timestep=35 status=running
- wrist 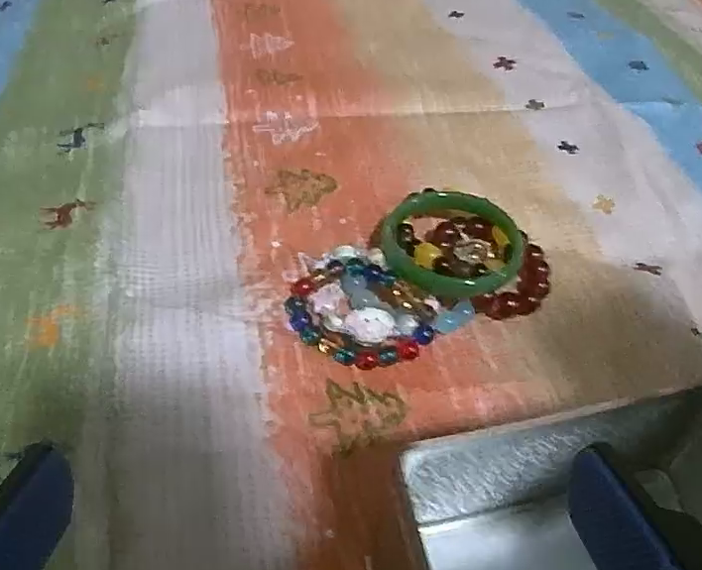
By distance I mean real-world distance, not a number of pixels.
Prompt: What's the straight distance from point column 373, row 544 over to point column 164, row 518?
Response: 8.2 cm

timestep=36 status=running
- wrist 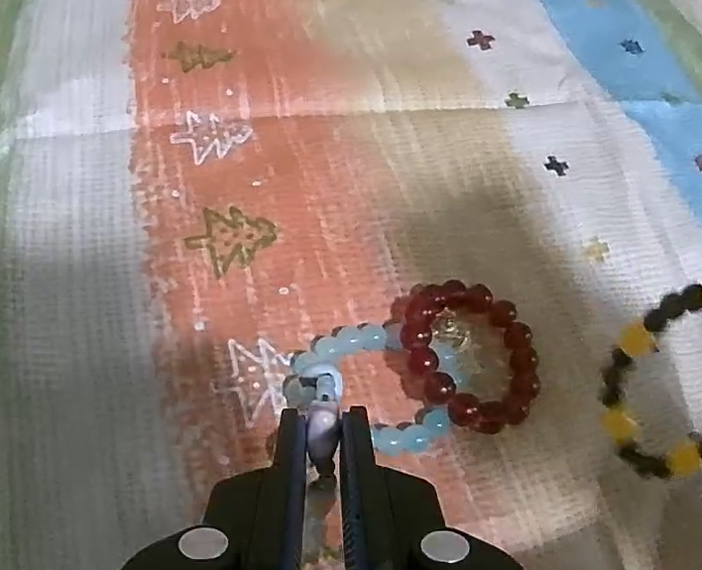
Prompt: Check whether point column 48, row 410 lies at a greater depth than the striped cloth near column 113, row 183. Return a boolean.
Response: False

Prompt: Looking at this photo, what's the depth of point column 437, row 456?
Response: 23.9 cm

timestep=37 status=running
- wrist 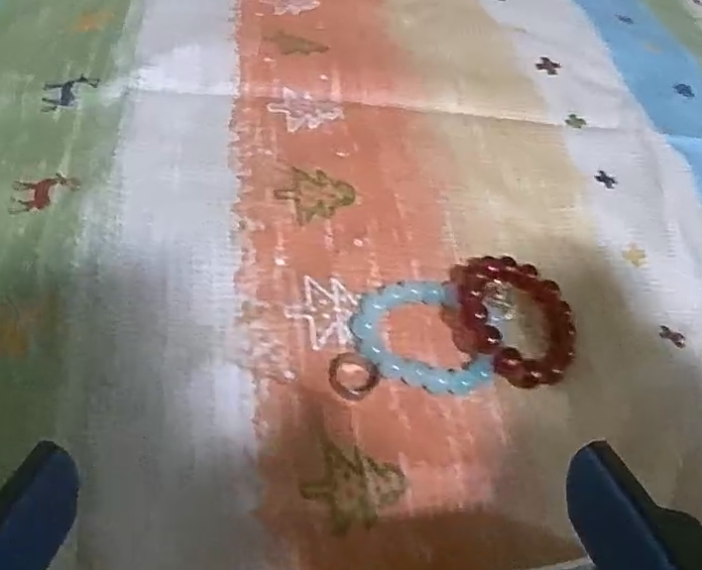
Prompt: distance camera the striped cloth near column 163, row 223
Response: 28.5 cm

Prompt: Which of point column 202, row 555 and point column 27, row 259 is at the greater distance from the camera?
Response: Point column 27, row 259

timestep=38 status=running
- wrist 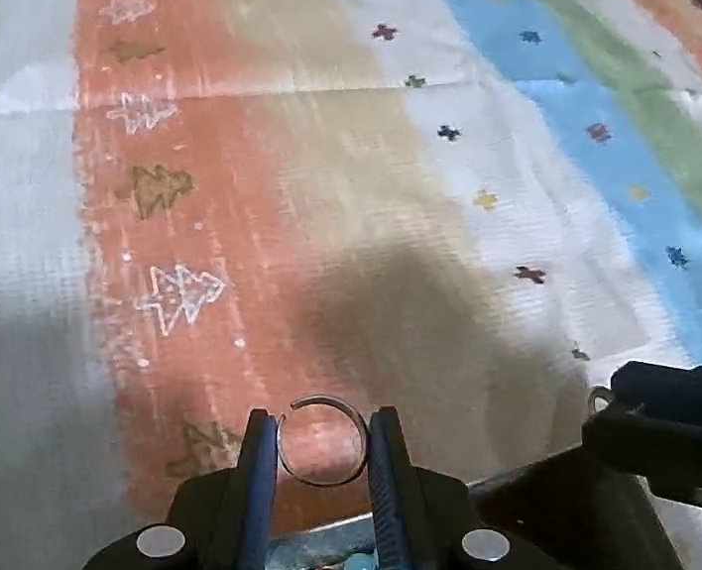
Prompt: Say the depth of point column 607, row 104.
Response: 47.2 cm

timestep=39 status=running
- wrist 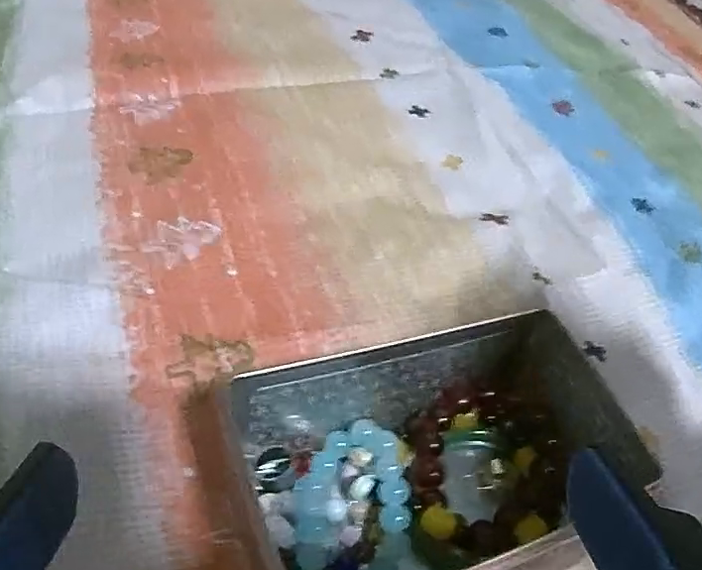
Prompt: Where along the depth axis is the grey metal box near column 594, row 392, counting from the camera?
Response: 22.7 cm

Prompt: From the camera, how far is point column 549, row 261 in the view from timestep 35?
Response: 33.3 cm

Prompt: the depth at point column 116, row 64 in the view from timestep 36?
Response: 32.5 cm

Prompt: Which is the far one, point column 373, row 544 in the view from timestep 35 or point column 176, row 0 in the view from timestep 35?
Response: Point column 176, row 0 in the view from timestep 35

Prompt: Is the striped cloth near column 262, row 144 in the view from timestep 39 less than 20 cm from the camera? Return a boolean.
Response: False

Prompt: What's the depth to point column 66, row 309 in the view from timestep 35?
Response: 28.4 cm

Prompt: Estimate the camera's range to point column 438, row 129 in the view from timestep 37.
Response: 36.5 cm

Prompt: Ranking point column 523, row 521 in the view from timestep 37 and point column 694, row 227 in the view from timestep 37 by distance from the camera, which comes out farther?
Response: Point column 694, row 227 in the view from timestep 37

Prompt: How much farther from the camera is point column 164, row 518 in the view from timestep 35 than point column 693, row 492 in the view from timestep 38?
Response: 9.4 cm

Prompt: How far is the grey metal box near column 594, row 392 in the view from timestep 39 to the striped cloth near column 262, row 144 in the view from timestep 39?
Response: 26.7 cm

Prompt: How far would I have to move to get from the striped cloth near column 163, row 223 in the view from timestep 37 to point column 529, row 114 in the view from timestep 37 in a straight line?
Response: 25.6 cm

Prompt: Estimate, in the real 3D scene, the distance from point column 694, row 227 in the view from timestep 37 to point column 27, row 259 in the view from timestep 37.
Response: 40.1 cm

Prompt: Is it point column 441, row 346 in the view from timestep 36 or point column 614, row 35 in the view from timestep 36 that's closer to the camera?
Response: Point column 441, row 346 in the view from timestep 36

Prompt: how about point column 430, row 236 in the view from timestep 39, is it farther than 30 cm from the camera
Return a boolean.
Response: True

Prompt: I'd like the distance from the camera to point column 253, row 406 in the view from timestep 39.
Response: 21.8 cm

